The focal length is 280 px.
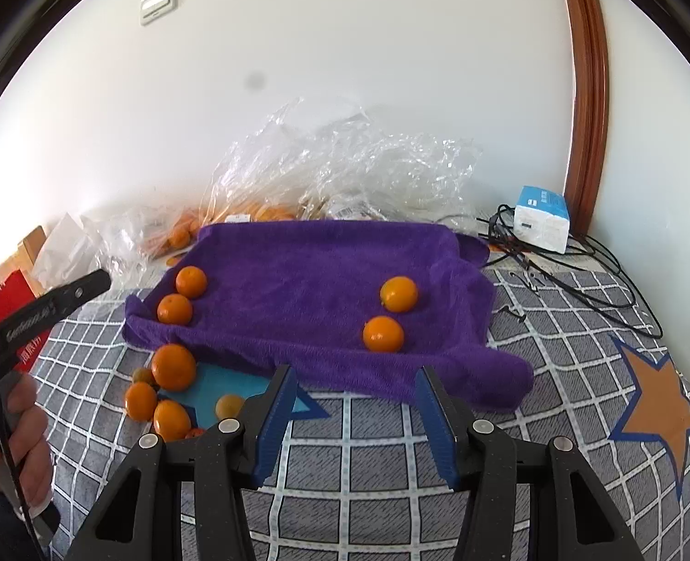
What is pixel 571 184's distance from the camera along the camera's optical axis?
41.4 centimetres

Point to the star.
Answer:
(658, 410)

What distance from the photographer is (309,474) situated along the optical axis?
15.2cm

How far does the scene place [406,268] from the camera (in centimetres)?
31.9

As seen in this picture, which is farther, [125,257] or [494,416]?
[125,257]

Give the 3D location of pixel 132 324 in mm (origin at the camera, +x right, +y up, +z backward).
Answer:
(-227, -42, -237)

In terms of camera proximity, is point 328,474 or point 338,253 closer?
point 328,474

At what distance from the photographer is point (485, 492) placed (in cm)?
4.2

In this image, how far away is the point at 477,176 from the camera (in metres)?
0.45

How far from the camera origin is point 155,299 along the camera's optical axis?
0.27m

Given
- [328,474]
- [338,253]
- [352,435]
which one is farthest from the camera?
[338,253]

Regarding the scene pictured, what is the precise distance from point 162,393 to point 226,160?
371mm

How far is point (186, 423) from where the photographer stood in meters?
0.17

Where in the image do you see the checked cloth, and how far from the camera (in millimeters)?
(373, 501), 134 millimeters

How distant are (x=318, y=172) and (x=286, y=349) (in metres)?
0.32

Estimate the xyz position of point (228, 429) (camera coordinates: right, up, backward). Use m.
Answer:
(-0.033, -0.041, -0.067)

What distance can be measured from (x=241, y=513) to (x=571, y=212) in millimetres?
653

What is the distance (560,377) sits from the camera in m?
0.17

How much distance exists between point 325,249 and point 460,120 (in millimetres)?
328
